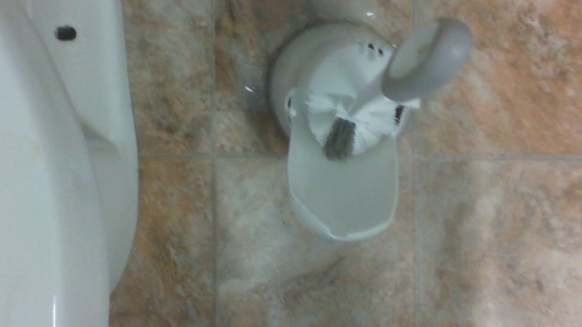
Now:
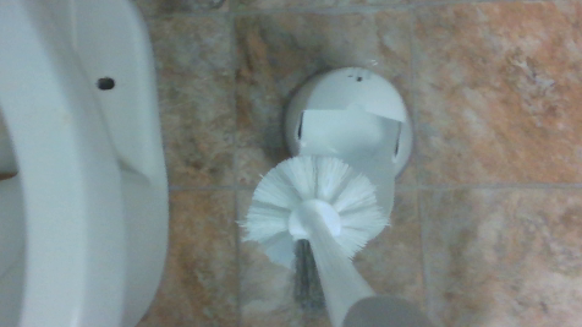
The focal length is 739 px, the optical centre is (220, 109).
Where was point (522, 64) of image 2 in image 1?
[535, 22]
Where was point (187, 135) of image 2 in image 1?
[159, 94]
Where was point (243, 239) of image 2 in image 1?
[222, 212]
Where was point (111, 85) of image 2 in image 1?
[72, 35]
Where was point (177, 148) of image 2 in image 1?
[148, 109]
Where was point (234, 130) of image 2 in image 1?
[212, 90]
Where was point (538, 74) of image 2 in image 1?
[551, 33]
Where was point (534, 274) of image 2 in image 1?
[532, 251]
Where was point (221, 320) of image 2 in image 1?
[195, 297]
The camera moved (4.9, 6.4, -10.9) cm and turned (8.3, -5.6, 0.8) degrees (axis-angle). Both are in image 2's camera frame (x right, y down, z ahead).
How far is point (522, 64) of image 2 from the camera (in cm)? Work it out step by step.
Same point in image 1: (535, 22)
Lens distortion: small
Corrected for the turn = (535, 22) rotated by (-8.3, 5.6, -0.8) degrees = (621, 123)
Disparity in x = 621 - 522 = 99 px
Pixels from centre = 621 - 220 = 401 px
Depth = (focal length * move right - pixels from centre * move ahead) / disparity = (739 * 4.9 - 401 * (-10.9)) / 99 = (3621.1 - (-4370.9)) / 99 = 7992 / 99 = 80.7 cm
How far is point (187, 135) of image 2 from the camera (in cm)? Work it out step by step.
Same point in image 1: (159, 94)
Lens distortion: small
Corrected for the turn = (159, 94) rotated by (-8.3, 5.6, -0.8) degrees = (232, 202)
Disparity in y = 202 - 135 = 67 px
Pixels from centre = 202 - 109 = 93 px
Depth = (focal length * move down - pixels from centre * move ahead) / disparity = (739 * 6.4 - 93 * (-10.9)) / 67 = (4729.6 - (-1013.7)) / 67 = 5743.3 / 67 = 85.7 cm
